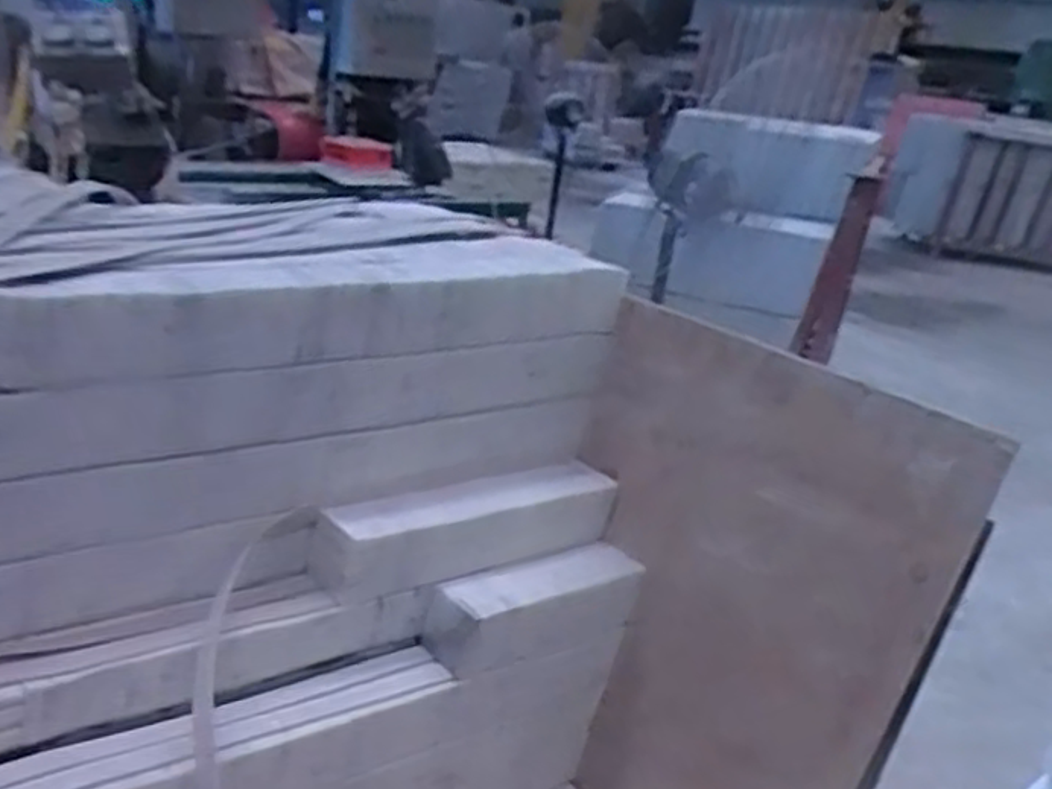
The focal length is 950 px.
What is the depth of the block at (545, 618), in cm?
143.1
